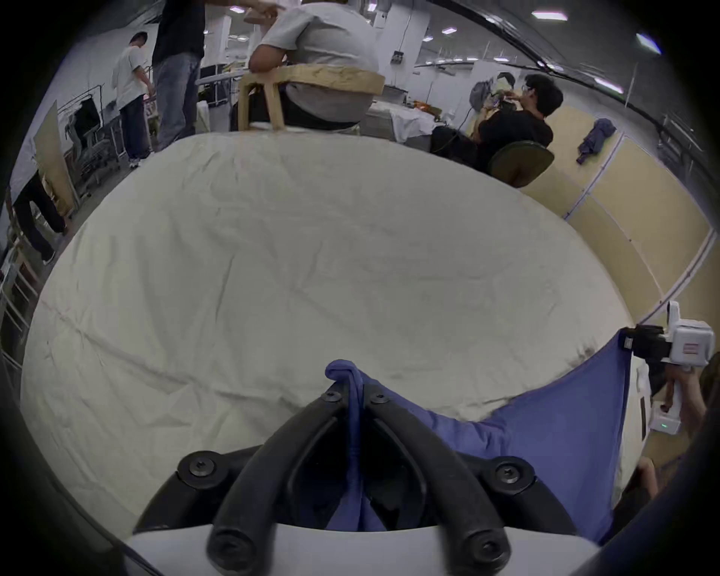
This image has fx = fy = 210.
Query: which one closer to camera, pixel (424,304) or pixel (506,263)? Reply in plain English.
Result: Looks like pixel (424,304).
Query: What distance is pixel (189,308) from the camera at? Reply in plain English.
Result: Depth: 17.3 cm.
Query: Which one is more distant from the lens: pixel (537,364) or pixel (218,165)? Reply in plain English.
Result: Pixel (218,165), it's more distant.
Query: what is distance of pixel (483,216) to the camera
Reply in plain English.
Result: 42.0 cm, roughly.
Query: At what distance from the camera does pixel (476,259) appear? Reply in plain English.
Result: The camera is 31.4 cm from pixel (476,259).
